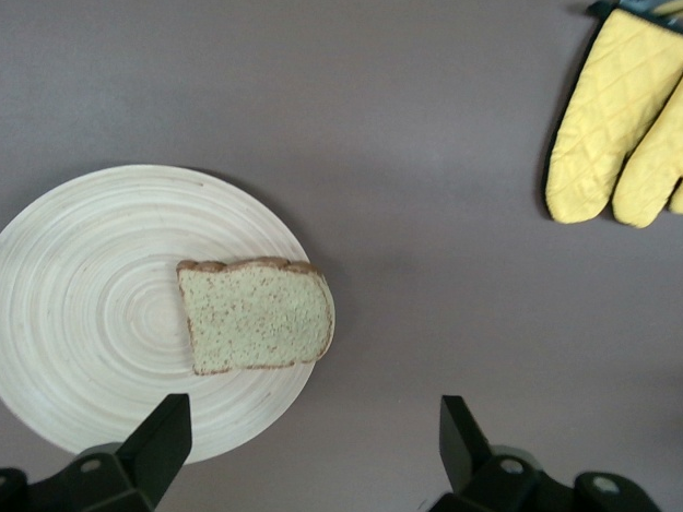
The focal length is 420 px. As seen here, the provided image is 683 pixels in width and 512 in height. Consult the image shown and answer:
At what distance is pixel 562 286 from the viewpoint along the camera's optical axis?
542 mm

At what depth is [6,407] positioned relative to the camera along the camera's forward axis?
1.391 ft

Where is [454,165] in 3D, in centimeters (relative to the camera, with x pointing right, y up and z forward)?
(12.4, 10.0, 46.6)

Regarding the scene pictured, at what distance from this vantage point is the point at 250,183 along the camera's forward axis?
0.42m

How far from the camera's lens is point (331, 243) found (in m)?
0.46

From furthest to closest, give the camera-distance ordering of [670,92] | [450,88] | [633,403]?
[633,403] > [670,92] > [450,88]

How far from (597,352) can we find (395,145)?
416 millimetres

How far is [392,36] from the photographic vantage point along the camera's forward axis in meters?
0.42

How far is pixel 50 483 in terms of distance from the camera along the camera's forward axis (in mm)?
105

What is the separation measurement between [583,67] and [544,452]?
517 millimetres

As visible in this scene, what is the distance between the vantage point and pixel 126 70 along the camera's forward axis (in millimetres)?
370

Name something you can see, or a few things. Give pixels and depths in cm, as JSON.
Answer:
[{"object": "yellow oven mitts", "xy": [623, 123], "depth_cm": 48.7}, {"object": "toast", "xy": [255, 314], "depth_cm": 40.9}, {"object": "plate", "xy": [78, 321], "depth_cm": 40.0}]

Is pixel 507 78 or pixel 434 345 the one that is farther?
pixel 434 345

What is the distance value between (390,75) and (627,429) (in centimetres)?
63.2

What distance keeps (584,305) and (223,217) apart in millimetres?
473

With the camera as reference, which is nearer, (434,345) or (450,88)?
(450,88)

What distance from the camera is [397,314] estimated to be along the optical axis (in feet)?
1.63

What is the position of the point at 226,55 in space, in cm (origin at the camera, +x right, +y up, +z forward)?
(-10.5, 18.3, 38.6)
